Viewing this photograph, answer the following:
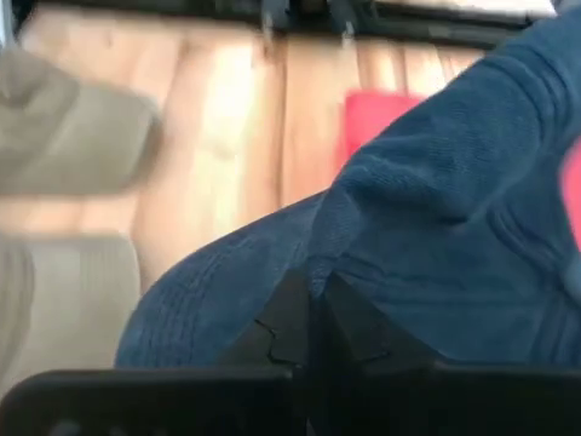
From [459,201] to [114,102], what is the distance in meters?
0.35

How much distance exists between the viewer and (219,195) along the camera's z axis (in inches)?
15.25

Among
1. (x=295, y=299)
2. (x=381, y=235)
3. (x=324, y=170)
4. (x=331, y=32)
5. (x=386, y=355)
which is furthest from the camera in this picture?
(x=331, y=32)

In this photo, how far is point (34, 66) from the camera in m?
0.38

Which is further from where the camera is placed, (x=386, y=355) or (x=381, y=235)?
(x=381, y=235)

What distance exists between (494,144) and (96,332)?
0.901 ft

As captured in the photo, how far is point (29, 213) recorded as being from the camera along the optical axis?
352mm

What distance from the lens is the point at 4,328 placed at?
0.25m

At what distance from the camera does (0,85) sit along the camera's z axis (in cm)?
38.2

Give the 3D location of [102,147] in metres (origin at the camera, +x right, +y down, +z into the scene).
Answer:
(-0.176, -0.066, 0.358)

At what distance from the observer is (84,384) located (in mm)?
33

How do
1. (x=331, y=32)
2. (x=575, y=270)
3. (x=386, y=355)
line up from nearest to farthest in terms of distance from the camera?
(x=386, y=355)
(x=575, y=270)
(x=331, y=32)

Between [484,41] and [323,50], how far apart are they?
0.22 meters

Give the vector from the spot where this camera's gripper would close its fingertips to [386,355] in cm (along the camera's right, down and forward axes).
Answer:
(1.0, 0.3, -4.7)

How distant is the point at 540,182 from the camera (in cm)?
16.1

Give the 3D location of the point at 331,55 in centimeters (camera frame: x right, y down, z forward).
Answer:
(5.3, -21.3, 51.6)

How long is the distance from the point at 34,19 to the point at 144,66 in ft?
0.56

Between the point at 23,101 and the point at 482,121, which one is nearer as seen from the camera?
the point at 482,121

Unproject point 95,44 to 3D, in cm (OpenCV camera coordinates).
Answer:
(-24.6, -21.8, 47.9)

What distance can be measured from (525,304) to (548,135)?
0.07 meters

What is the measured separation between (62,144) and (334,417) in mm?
364

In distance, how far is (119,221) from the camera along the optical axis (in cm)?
36.0

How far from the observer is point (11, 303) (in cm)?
25.8

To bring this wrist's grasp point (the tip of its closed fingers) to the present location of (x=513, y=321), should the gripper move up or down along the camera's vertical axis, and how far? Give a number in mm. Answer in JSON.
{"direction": "down", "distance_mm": 22}

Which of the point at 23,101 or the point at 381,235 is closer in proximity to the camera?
the point at 381,235

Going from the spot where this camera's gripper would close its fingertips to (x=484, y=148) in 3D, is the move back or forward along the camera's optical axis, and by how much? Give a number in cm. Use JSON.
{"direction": "forward", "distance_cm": 2.9}

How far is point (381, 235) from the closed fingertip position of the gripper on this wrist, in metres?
0.04
